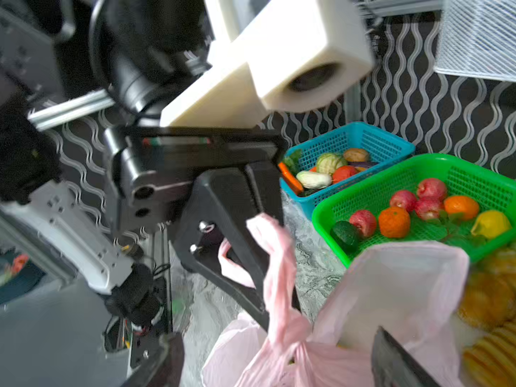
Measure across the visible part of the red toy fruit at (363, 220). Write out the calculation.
Actual size ≈ 6.2 cm
Edge pixels: (356, 211), (373, 234)
Size in pixels = √((373 - 356)² + (234 - 211)²) = 29 px
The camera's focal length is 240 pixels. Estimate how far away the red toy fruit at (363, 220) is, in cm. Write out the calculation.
Distance from the camera = focal length × actual size / size in pixels = 240 × 6.2 / 29 = 51.3 cm
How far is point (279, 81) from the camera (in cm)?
7.1
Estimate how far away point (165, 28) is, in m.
0.13
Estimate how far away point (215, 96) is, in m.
0.10
